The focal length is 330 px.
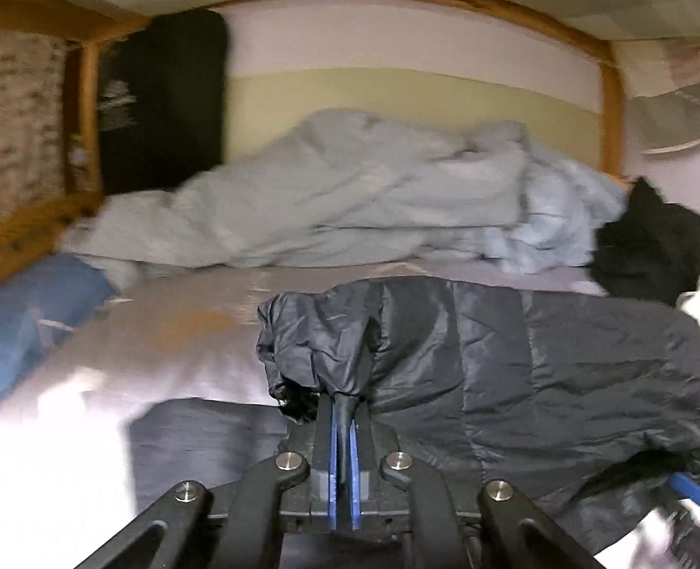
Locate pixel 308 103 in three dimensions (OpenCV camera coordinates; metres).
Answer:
(-0.124, -0.572, 0.905)

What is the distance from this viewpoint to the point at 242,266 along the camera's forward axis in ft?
2.397

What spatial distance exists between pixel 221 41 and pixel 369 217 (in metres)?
0.748

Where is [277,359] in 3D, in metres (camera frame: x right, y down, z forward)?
(-0.028, 0.029, 0.123)

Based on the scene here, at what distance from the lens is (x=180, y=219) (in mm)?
689

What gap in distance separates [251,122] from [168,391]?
34.31 inches

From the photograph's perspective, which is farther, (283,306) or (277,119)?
(277,119)

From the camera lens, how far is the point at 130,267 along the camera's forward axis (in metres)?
0.624

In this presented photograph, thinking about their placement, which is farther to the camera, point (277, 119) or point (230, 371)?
point (277, 119)

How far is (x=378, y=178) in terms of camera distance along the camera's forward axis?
2.173 feet

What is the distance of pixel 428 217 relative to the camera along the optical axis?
2.298ft

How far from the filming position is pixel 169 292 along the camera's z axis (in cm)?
61.9

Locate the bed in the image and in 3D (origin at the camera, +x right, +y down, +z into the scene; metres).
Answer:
(73, 436), at (-0.319, 0.167, 0.241)

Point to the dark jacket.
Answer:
[523,360]

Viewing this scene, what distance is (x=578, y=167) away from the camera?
2.449 ft

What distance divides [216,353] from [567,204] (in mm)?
881

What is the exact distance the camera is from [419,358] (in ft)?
0.449

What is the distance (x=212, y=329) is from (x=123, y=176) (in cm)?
81.4

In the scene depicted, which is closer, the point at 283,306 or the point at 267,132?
the point at 283,306
